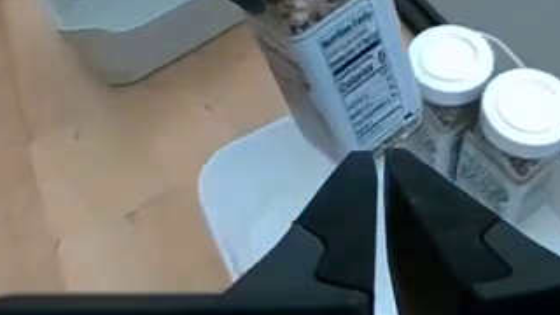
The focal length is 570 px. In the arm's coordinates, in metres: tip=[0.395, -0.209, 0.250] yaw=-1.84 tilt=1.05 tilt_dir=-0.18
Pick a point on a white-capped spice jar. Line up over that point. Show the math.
White-capped spice jar: pixel (326, 21)
Where the gripper would land: below the image
Offset right in the image ≈ -0.013 m
Offset up in the image ≈ 0.074 m
Image right, in the arm's axes = (cos(yaw), sin(yaw)) = (cos(-1.84), sin(-1.84)) = (-0.266, -0.964)
Image up, in the arm's axes = (-sin(yaw), cos(yaw)) = (0.964, -0.266)
Move = offset right × image right + offset up × image up = -0.013 × (-0.266, -0.964) + 0.074 × (0.964, -0.266) = (0.075, -0.007) m
New position = tip + move = (0.395, -0.209) + (0.075, -0.007) = (0.470, -0.216) m
Distance to move = √(0.075² + (-0.007)²) = 0.075 m
Lined up to begin with (within 0.02 m)? 0.075 ≥ 0.02, so no
